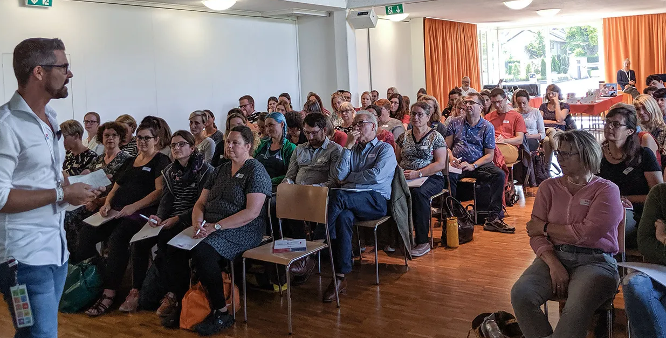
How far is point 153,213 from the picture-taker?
432 cm

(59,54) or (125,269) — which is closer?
(59,54)

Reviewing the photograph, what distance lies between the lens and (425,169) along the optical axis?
16.3 feet

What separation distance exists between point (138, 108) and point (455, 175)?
4.67 metres

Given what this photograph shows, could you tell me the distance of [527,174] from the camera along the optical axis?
278 inches

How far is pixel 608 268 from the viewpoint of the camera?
2670mm

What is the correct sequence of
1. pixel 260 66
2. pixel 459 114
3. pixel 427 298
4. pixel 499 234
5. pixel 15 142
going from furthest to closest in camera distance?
pixel 260 66
pixel 459 114
pixel 499 234
pixel 427 298
pixel 15 142

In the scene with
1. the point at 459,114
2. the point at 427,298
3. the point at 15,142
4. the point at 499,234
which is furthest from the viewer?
the point at 459,114

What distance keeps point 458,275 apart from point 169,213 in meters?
2.06

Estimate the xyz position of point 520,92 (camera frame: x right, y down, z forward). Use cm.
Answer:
(225, -91, 731)

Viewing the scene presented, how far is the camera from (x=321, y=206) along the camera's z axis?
12.4 feet

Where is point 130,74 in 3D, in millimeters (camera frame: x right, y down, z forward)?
(-2718, -1272, 8044)

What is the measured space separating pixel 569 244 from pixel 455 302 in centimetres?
115

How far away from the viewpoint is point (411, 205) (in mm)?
4616

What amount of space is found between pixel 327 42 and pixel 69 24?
4.42 metres

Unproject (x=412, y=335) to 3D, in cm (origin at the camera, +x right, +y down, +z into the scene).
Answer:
(43, 90, 332)

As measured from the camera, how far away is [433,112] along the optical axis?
602 cm

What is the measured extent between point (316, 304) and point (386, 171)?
41.7 inches

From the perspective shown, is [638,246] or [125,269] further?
[125,269]

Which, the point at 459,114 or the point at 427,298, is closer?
the point at 427,298

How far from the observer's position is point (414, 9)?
11115mm

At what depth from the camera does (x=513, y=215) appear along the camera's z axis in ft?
20.1

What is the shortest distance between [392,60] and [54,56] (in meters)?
10.9
